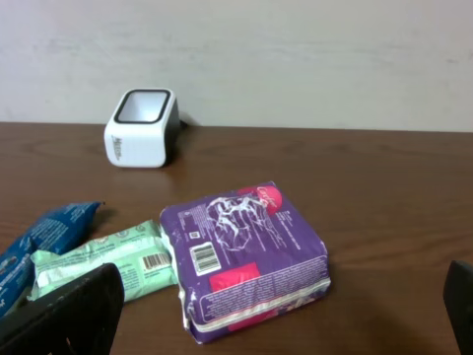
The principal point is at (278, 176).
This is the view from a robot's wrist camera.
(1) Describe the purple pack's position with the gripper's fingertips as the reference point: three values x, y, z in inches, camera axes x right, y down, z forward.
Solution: (-0.9, 1.1, 6.3)
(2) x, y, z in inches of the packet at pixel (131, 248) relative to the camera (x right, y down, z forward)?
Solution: (-5.3, 2.6, 11.4)
